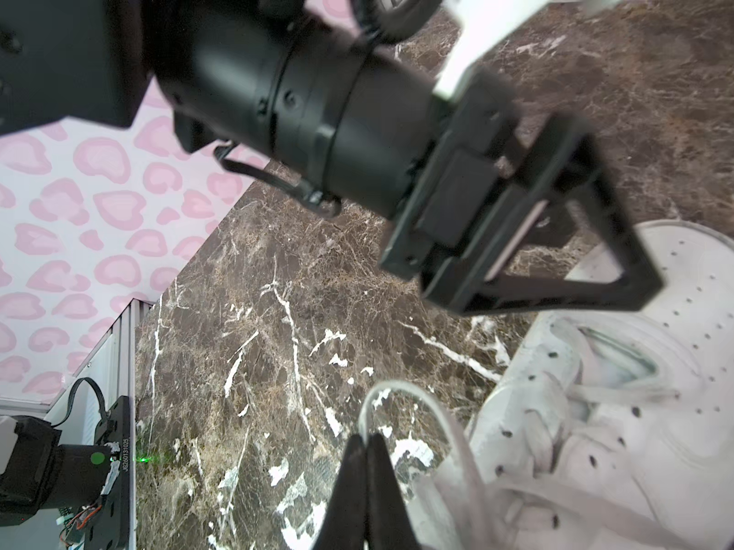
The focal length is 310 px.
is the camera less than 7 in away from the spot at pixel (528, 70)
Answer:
no
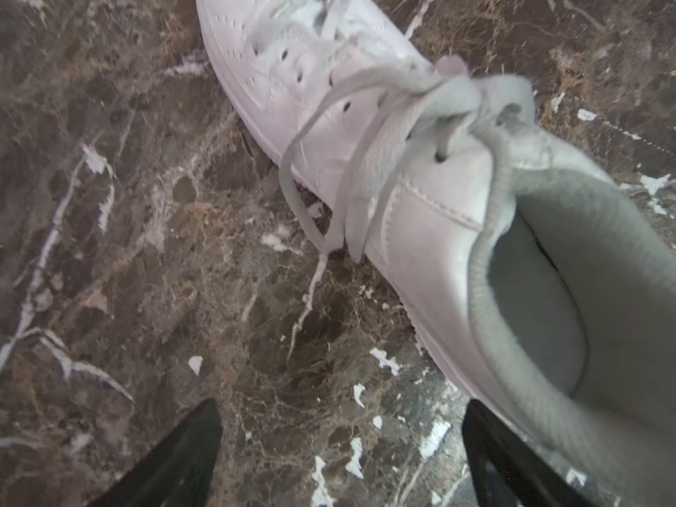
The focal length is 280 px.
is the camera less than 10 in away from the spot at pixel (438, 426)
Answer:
yes
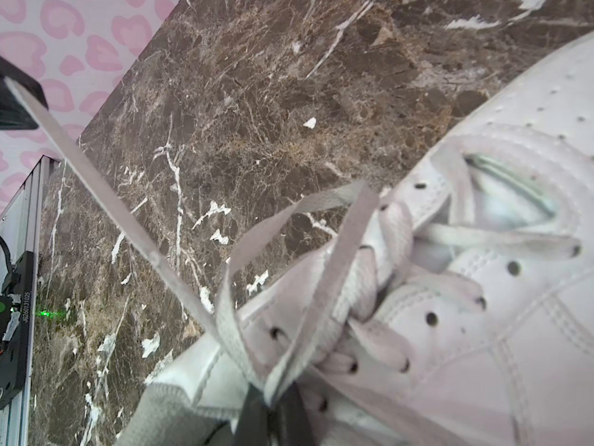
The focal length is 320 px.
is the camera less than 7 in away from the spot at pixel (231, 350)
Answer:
yes
